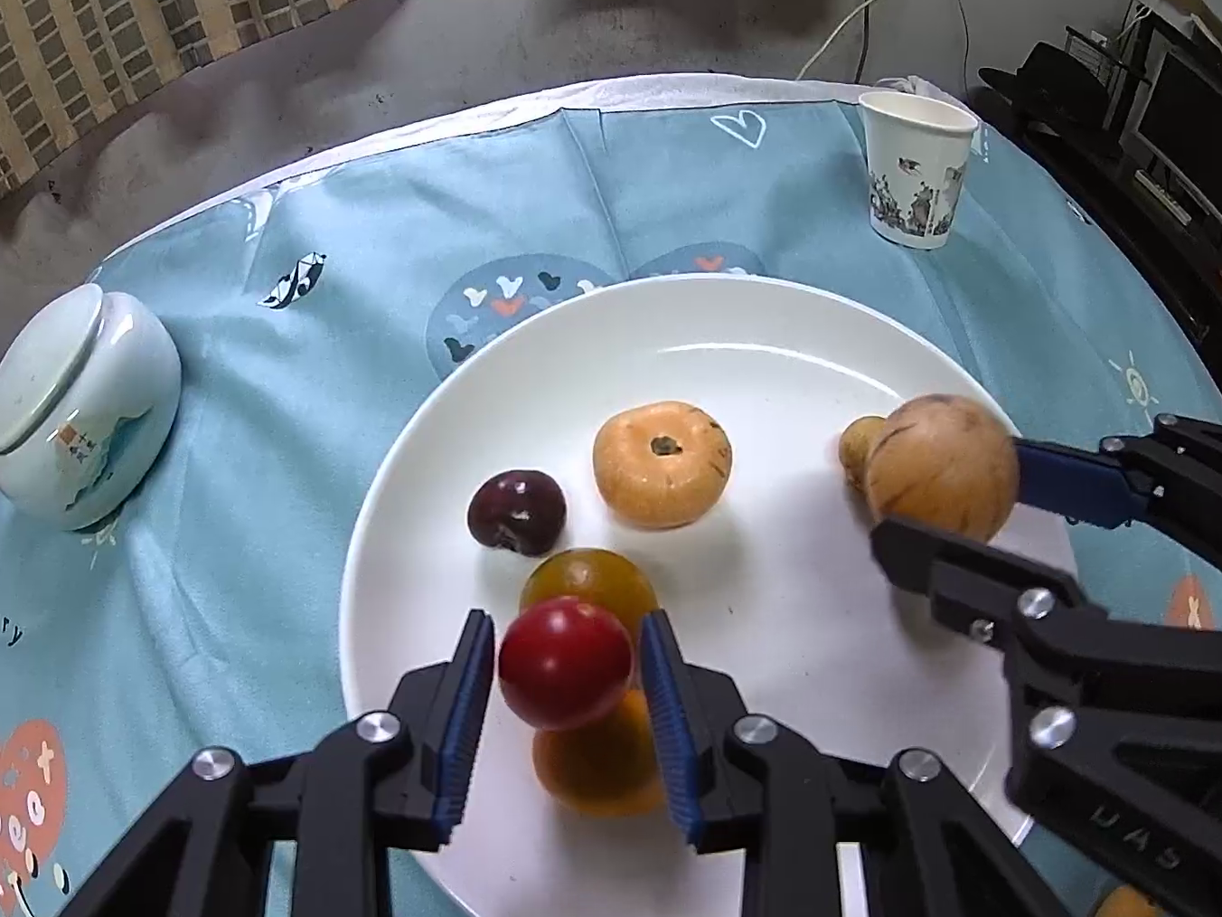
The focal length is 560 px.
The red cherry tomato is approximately 28 millimetres in width.
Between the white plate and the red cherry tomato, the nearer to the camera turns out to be the red cherry tomato.
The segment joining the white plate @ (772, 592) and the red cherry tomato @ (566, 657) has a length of 101 millimetres.
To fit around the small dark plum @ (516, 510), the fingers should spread 31 millimetres.
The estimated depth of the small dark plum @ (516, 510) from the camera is 177 millimetres.
